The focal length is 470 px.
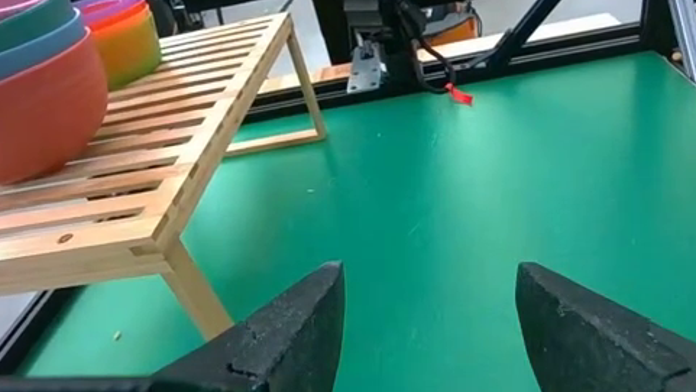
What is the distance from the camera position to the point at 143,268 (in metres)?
0.264

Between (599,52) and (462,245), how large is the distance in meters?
0.413

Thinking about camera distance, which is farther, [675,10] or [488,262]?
[675,10]

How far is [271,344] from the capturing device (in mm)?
68

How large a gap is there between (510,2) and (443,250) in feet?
10.057

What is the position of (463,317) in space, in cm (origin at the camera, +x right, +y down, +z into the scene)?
(9.1, 9.6, 36.2)

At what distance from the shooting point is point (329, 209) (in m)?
0.518

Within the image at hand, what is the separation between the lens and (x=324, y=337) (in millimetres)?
85

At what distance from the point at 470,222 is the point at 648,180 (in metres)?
0.176

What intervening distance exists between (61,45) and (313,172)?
0.318m

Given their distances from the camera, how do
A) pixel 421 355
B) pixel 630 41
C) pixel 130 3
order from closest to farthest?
pixel 421 355 → pixel 130 3 → pixel 630 41

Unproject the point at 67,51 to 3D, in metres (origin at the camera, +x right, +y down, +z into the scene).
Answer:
(-0.173, -0.089, 0.304)

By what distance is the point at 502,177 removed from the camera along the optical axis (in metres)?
0.485

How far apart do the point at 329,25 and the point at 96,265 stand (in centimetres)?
90.3

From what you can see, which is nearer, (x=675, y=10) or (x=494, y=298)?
(x=494, y=298)

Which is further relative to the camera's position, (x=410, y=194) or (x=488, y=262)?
(x=410, y=194)

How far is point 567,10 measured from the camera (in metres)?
2.685

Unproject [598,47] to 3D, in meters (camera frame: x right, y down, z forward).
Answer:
(0.355, -0.212, 0.635)

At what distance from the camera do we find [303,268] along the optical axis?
1.492 ft

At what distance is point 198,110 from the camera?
1.229ft

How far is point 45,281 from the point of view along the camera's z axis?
0.275m

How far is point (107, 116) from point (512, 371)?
0.380 meters

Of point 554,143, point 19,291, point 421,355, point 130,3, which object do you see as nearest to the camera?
point 19,291
